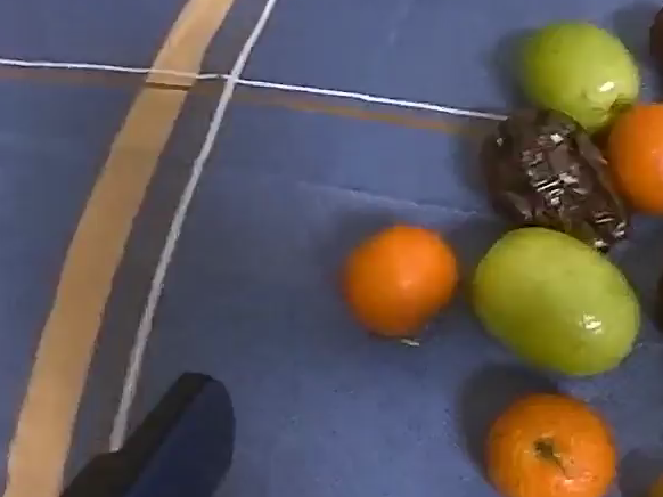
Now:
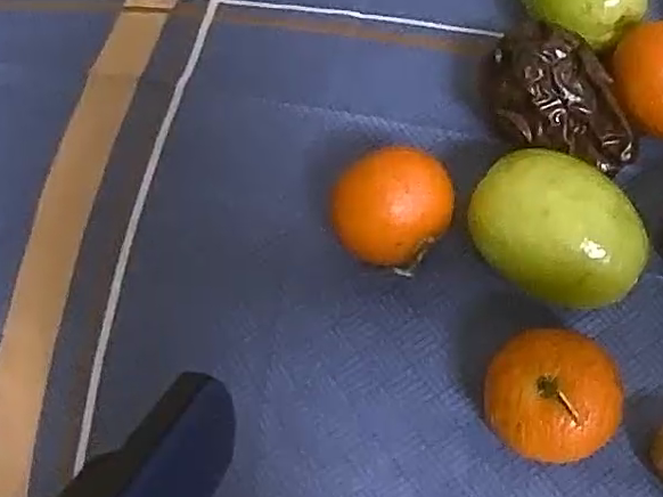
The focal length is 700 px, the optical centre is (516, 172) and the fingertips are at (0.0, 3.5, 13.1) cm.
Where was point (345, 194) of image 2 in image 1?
[357, 269]
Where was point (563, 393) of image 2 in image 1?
[558, 454]
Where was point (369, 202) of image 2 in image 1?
[379, 277]
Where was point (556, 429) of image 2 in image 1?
[552, 486]
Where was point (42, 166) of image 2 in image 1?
[66, 233]
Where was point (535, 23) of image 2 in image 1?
[534, 109]
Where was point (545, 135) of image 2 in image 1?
[543, 214]
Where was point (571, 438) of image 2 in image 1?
[566, 494]
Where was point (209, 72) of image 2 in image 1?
[226, 149]
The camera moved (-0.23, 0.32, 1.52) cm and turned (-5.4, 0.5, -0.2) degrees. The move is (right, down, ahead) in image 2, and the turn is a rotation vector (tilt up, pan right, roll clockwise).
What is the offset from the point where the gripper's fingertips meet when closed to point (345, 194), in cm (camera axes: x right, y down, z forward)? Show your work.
Same point in image 1: (357, 269)
Lens distortion: small
Without the rotation = (357, 269) rotated by (5.4, -0.5, 0.2) degrees = (352, 202)
Disparity in y = 202 - 194 = 8 px, too small to triangulate
Depth ≈ 18.7 cm
Right of the camera = (x - centre x) × depth / focal length = (345 - 516) × 18.7 / 700 = -4.6 cm
Down from the camera = (y - centre y) × depth / focal length = (194 - 172) × 18.7 / 700 = 0.6 cm
Offset = (right, down, depth) - fingertips = (-4.6, 0.6, 18.7) - (0.0, 3.5, 13.1) = (-4.6, -2.9, 5.6) cm
If I closed now, would that point be between the fingertips? no
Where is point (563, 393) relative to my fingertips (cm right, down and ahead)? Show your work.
Same point in image 1: (558, 454)
Lens distortion: too large to triangulate
Depth ≈ 16.6 cm
Right of the camera ≈ 1.1 cm
Down from the camera ≈ 5.4 cm
Offset = (right, down, depth) - fingertips = (1.1, 5.4, 16.6) - (0.0, 3.5, 13.1) = (1.1, 1.9, 3.5) cm
If I closed now, would that point be between the fingertips? no
